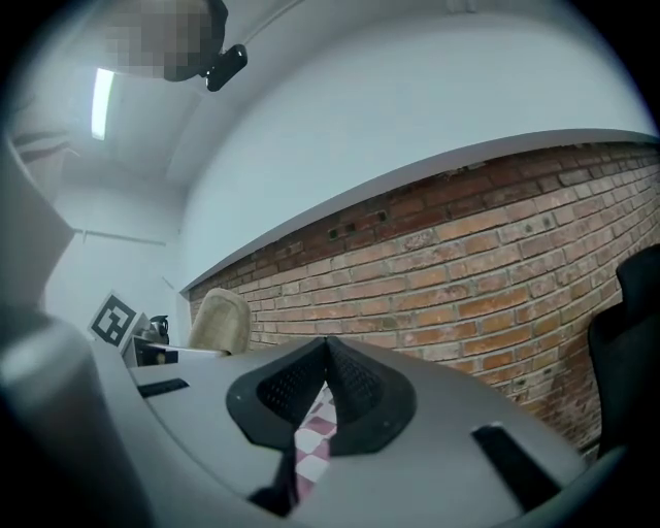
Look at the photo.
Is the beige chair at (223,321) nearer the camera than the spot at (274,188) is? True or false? True
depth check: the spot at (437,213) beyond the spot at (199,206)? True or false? False
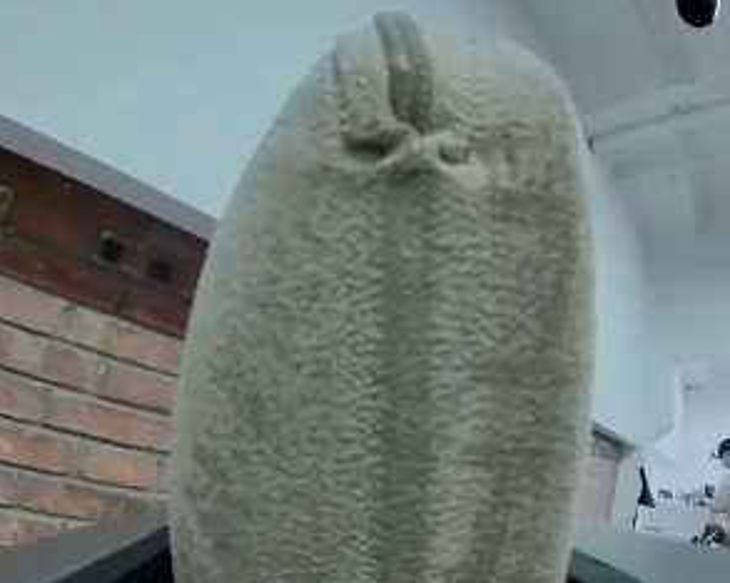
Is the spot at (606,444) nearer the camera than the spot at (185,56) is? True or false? False
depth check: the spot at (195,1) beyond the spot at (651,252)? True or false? False
